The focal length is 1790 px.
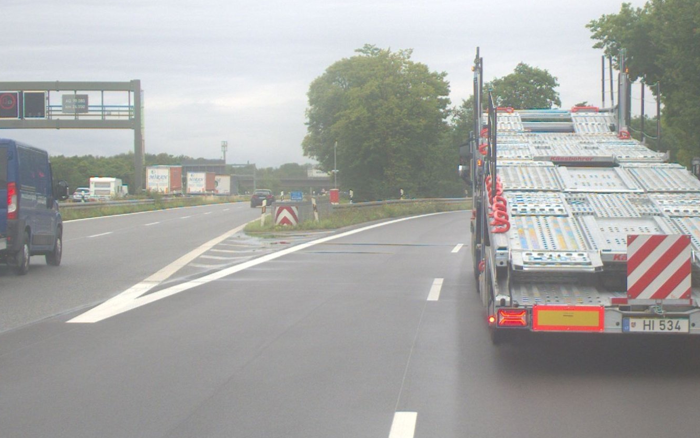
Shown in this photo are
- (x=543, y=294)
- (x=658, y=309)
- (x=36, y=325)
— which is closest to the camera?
(x=658, y=309)

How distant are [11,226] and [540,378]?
15.8 m

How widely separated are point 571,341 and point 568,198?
16.6 ft

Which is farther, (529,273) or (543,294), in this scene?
(543,294)

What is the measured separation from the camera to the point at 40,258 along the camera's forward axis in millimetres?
32212

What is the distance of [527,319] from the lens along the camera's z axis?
13.6m

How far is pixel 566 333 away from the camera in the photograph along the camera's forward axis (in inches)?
528

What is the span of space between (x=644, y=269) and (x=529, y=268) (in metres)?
0.95

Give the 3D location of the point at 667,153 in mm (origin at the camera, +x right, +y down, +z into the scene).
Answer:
(4231, -874, 23829)

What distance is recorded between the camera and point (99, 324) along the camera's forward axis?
19.8m

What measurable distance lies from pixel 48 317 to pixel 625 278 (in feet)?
24.9

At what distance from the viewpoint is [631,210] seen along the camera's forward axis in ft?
57.5

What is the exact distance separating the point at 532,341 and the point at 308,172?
194ft

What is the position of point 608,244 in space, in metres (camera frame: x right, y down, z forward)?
(2.20, 0.22, 15.20)

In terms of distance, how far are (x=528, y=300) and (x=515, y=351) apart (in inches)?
15.7

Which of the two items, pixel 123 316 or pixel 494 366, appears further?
pixel 123 316

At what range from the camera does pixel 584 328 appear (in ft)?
43.8

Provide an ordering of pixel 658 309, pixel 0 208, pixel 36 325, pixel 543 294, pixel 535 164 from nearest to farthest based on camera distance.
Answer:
pixel 658 309
pixel 543 294
pixel 36 325
pixel 535 164
pixel 0 208

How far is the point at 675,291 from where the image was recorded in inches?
518

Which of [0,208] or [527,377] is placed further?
[0,208]

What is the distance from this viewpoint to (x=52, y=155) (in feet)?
101

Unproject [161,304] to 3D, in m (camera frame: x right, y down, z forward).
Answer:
(-2.43, 1.09, 23.10)

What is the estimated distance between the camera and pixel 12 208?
2774 cm
